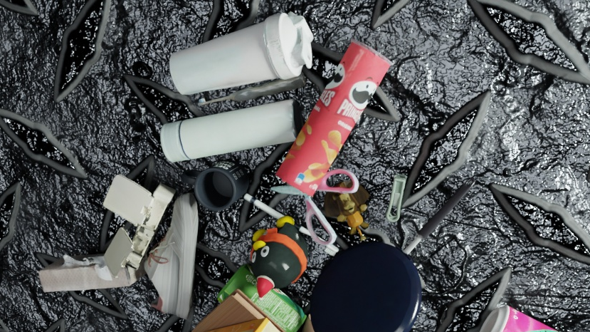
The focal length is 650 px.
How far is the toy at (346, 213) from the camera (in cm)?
105.7
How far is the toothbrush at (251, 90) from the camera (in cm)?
105.8
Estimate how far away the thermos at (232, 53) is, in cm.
100.9
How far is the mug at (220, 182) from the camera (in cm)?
109.2
